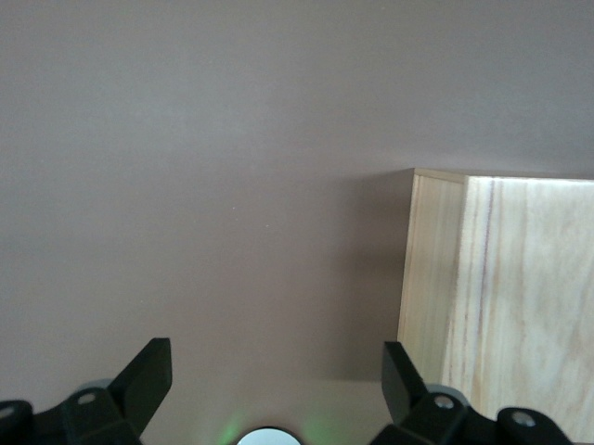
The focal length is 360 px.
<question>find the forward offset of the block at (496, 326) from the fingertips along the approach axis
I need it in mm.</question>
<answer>Close to 269 millimetres.</answer>
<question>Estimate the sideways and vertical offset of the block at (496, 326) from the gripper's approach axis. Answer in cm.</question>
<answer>Move the gripper 25.1 centimetres to the right and 8.5 centimetres down.</answer>
